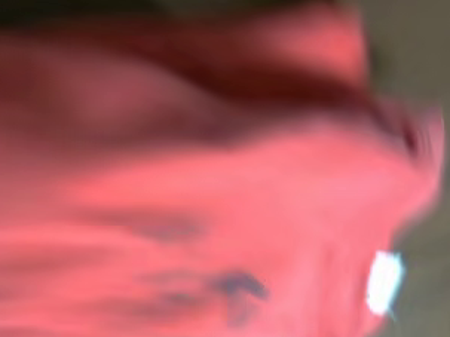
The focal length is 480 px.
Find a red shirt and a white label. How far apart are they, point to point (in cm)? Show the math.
Red shirt: at (153, 195), depth ~ 22.0 cm
White label: at (386, 282), depth ~ 28.6 cm
Gap in the image plane ~ 13.7 cm
Depth gap = 28.6 - 22.0 = 6.6 cm
Distance = sqrt(gap in the image plane**2 + depth gap**2) = sqrt(13.7**2 + 6.6**2) = 15.2 cm
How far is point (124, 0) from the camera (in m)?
0.207
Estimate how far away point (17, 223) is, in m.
0.215
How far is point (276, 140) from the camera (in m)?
0.215
